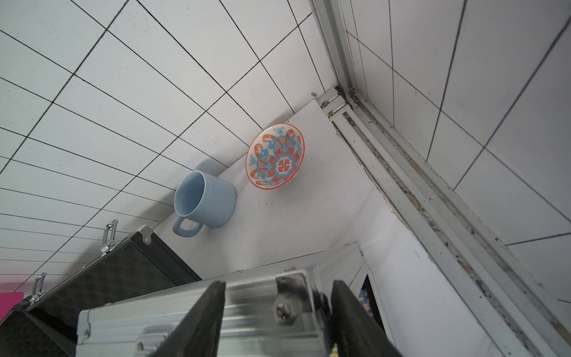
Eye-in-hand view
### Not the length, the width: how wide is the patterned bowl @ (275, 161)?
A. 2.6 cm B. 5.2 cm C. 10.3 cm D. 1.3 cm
C

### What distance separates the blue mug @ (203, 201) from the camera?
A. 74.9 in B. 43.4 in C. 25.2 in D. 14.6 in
D

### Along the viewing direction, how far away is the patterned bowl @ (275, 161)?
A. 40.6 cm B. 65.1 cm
A

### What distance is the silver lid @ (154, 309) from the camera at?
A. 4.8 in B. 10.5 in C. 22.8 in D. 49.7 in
A

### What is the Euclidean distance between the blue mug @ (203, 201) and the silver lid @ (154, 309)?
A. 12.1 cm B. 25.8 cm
B

